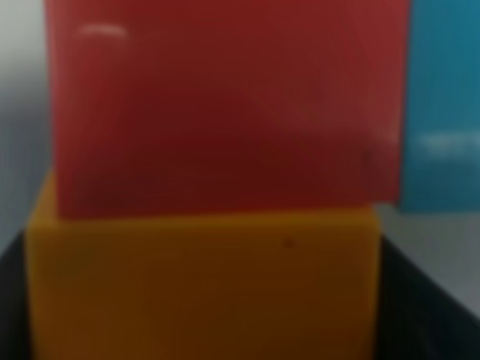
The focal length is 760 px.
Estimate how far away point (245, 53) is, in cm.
8.8
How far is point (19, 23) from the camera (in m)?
0.123
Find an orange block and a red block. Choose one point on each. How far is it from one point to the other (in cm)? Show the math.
Orange block: pixel (204, 283), depth ≈ 9.2 cm
Red block: pixel (222, 23), depth ≈ 8.7 cm
Offset across the image ≈ 3.1 cm
Depth offset = 9.2 − 8.7 = 0.5 cm
Distance = √(offset across the image² + depth offset²) = √(3.1² + 0.5²) = 3.1 cm
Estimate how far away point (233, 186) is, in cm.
9.2
